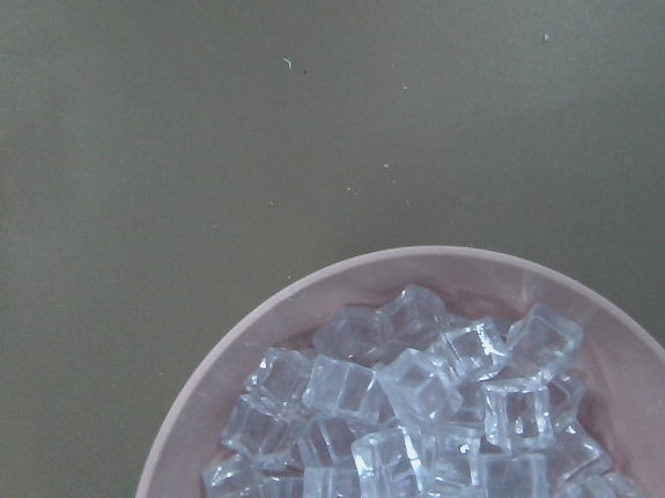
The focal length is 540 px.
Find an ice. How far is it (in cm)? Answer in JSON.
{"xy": [422, 395], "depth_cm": 20.7}
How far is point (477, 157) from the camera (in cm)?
30.6
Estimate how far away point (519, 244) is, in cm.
29.7
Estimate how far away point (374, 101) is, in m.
0.312
